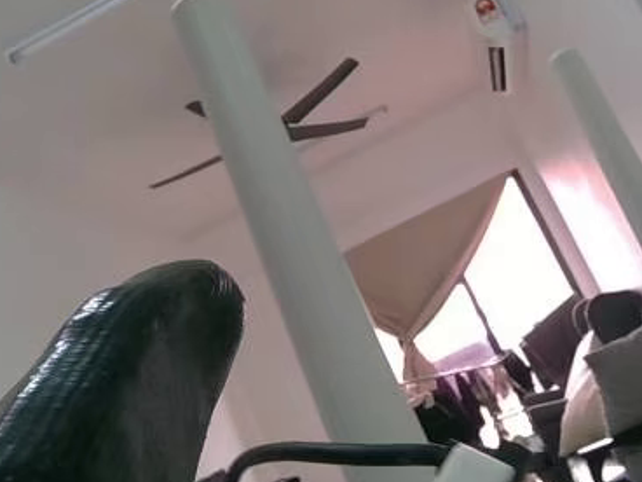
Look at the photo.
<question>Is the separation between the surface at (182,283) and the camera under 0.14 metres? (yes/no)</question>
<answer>yes</answer>
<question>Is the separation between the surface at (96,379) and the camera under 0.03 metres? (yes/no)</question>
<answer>no</answer>
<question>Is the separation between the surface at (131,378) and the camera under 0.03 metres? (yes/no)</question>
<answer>no</answer>
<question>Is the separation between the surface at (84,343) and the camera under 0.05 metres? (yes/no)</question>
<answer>no</answer>
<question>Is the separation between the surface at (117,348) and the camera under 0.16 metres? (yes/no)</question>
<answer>yes</answer>
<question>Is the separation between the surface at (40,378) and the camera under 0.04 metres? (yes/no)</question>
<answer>no</answer>
